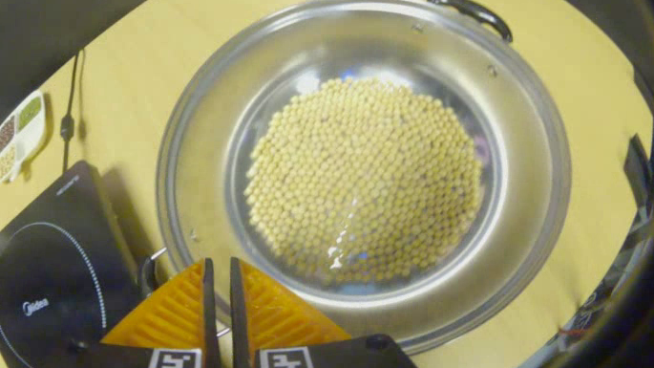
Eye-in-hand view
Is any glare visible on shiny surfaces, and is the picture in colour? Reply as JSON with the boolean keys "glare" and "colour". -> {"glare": true, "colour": true}
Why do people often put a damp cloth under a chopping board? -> It stops the board from sliding around while they cut.
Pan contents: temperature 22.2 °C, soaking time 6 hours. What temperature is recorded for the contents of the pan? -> 22.2 °C
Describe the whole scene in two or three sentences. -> A wide, shiny metal pan holding many small, round, pale yellow beans sits on a light-coloured table. To the left are a black Midea cooktop and part of a white divided dish with differently coloured contents. Two orange gripper fingers reach in from the bottom edge.
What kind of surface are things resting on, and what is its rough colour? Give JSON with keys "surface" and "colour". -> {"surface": "table", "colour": "light yellowish tan"}
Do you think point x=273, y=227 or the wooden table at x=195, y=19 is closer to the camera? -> point x=273, y=227
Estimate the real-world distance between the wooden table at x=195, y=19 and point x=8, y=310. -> 50.1 cm
